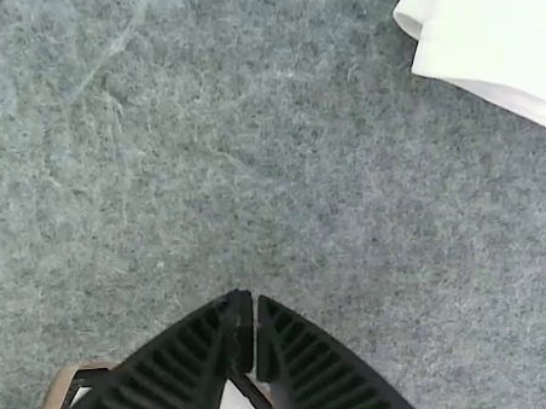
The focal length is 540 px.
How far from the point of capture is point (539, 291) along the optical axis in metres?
0.23

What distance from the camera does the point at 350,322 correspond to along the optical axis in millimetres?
230

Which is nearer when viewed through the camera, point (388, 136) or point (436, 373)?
point (388, 136)

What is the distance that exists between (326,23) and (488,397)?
0.18 meters

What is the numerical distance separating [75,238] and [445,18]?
157 millimetres

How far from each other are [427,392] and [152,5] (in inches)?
7.67

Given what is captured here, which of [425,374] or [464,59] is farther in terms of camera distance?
[425,374]

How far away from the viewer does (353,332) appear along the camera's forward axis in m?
0.23

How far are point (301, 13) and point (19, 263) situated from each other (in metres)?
0.15

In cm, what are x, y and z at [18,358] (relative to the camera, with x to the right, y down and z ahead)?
(-10.8, 6.6, 23.5)

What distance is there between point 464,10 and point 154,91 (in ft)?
0.36

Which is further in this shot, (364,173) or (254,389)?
(254,389)

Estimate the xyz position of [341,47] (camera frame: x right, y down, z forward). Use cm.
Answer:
(2.5, -5.7, 19.8)

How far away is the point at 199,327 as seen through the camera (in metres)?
0.12

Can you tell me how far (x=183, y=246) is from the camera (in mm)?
220

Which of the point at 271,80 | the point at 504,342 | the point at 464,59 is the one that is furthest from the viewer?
the point at 504,342

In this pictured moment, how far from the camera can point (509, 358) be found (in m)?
0.23

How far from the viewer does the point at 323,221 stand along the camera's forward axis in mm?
217

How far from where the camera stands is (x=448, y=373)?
0.24m

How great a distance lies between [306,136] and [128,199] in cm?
7.3

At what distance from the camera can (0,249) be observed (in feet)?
0.72

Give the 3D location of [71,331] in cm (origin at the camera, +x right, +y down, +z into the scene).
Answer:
(-8.4, 5.3, 23.0)

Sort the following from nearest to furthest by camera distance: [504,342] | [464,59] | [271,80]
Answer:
[464,59] → [271,80] → [504,342]
